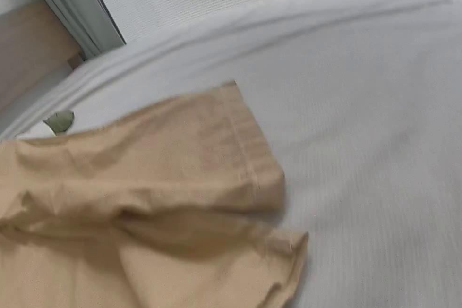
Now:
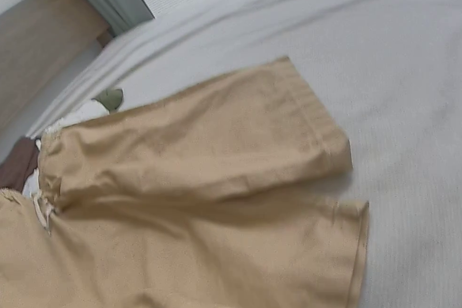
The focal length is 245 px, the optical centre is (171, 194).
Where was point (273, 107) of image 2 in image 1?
[208, 133]
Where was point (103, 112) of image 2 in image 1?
[49, 134]
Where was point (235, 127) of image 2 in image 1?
[165, 154]
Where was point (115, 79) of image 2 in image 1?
[73, 102]
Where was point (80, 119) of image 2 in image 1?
[23, 137]
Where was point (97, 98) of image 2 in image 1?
[47, 119]
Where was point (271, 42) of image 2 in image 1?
[222, 68]
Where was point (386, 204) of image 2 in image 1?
[326, 247]
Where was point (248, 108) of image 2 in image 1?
[183, 134]
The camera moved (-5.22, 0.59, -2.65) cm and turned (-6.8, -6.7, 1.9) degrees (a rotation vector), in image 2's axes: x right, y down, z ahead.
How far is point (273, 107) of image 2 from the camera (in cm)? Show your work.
In image 1: (208, 133)
Lens distortion: too large to triangulate
Depth ≈ 25.7 cm
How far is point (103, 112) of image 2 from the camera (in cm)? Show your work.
In image 1: (49, 134)
Lens distortion: too large to triangulate
Depth ≈ 50.7 cm
